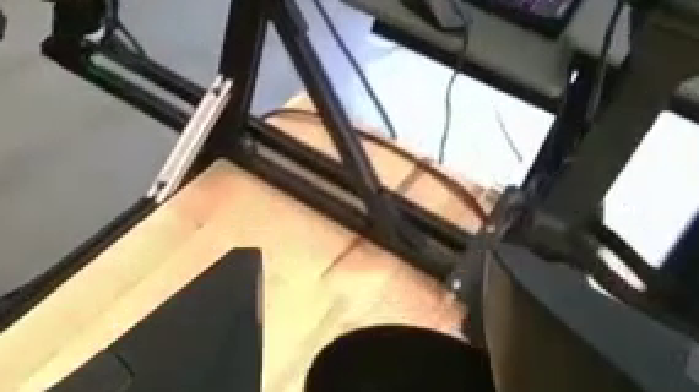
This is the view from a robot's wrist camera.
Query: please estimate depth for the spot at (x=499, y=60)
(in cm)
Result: 112.0 cm
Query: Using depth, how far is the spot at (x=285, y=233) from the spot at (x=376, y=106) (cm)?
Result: 22.6 cm
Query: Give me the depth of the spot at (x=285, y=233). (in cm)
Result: 85.6 cm
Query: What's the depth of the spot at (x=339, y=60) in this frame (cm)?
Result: 87.5 cm
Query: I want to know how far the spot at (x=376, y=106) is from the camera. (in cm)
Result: 98.8 cm
